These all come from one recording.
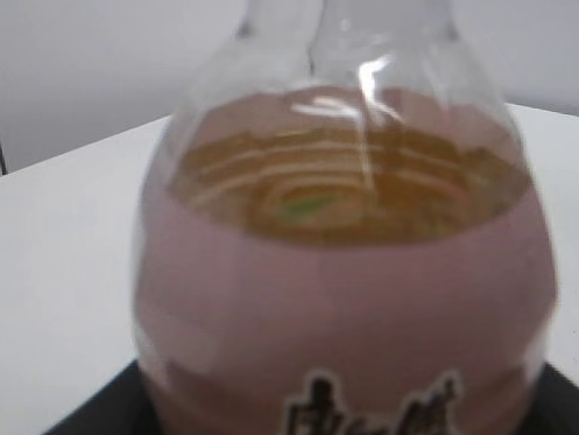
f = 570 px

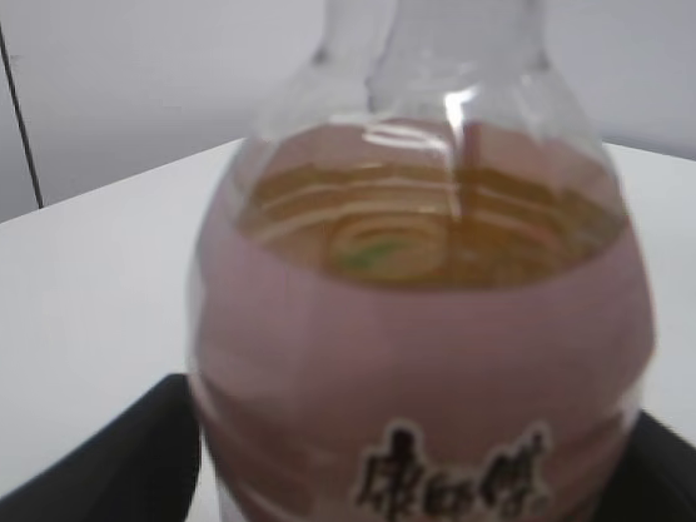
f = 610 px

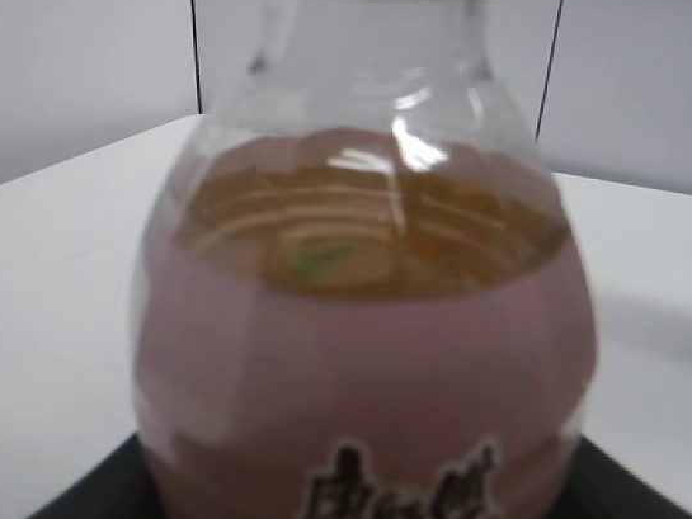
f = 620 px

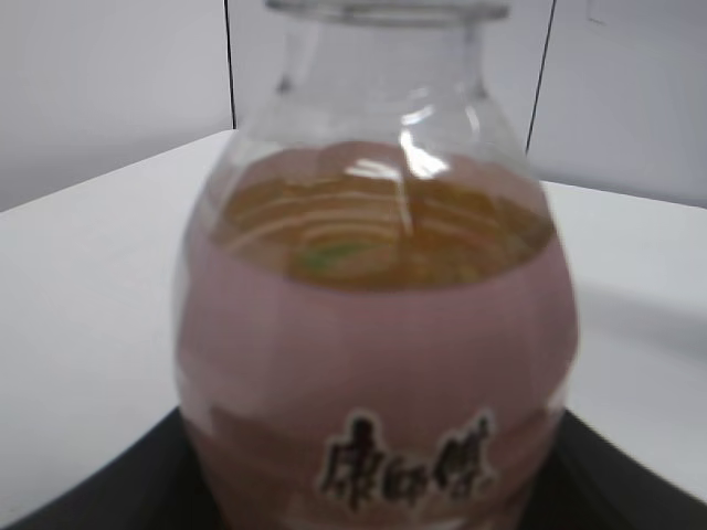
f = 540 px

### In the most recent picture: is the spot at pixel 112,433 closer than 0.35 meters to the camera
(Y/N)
Y

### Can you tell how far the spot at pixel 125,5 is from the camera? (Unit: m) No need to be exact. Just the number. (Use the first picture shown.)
0.50

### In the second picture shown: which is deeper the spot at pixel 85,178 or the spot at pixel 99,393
spot at pixel 85,178

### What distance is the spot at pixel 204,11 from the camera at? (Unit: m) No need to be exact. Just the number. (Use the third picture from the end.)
0.51

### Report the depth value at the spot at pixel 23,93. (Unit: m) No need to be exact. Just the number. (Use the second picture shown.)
0.45

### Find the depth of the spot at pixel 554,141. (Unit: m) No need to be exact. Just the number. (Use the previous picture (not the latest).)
0.54

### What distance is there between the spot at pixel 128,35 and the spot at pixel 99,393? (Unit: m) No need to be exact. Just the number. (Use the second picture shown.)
0.32

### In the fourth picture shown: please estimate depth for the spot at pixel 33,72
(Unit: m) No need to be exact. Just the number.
0.47

